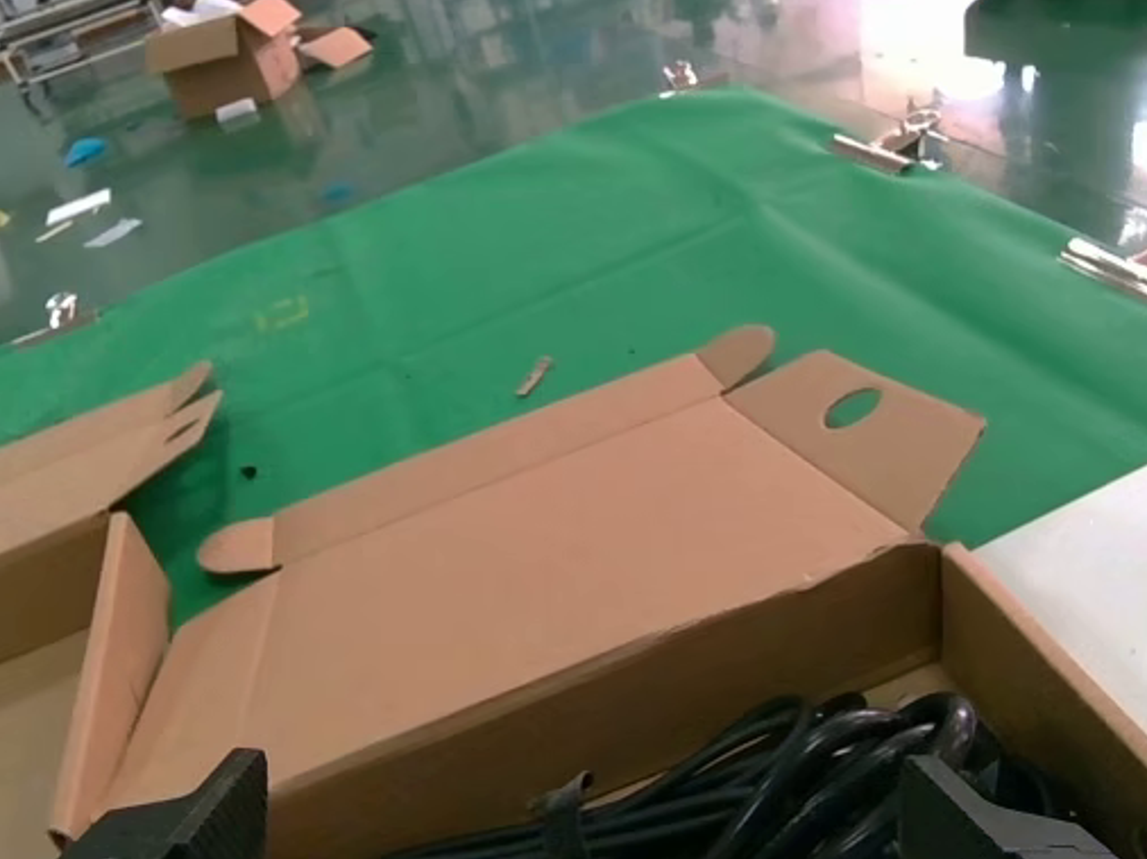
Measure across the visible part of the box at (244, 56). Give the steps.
Physical size ≈ 60.0 cm
Edges: (169, 82), (291, 40)
Size in the image = sqrt((291 - 169)^2 + (82 - 40)^2) = 129 px
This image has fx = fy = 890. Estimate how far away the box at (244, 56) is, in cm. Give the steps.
Distance = focal length * physical size / size in the image = 890 * 60.0 / 129 = 414.0 cm
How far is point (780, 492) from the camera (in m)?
0.333
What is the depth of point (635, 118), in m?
0.790
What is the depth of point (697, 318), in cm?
51.3
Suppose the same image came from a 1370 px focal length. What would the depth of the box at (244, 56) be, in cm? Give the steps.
Distance = focal length * physical size / size in the image = 1370 * 60.0 / 129 = 637.2 cm
